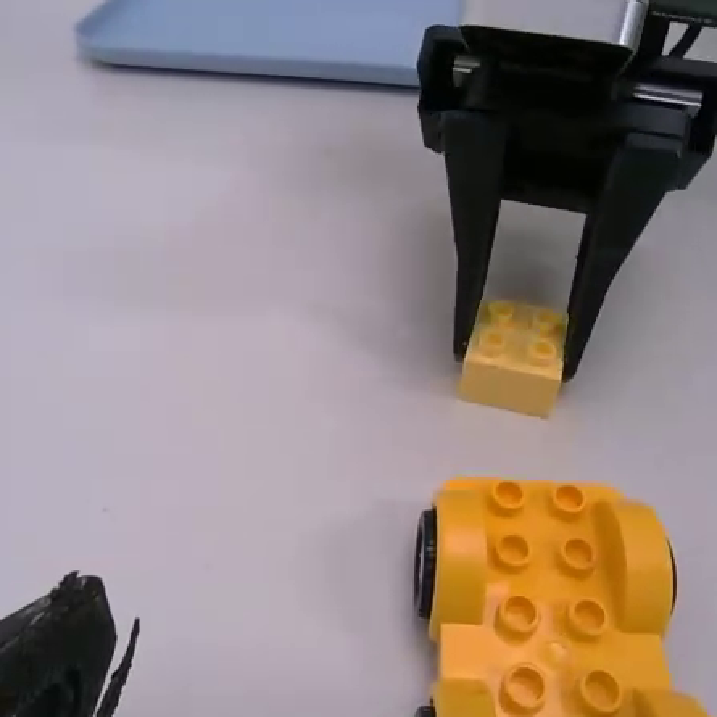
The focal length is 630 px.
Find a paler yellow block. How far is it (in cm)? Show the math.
Position in the image: (514, 353)
Endpoints: (505, 407), (527, 305)
Size in pixels = sqrt((527 - 505)^2 + (407 - 305)^2) = 104 px
Real size ≈ 3.8 cm
Depth = focal length * real size / size in pixels = 630 * 3.8 / 104 = 23.0 cm
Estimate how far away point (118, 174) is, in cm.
30.9
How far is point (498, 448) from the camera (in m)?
0.207
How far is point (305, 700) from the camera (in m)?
0.149
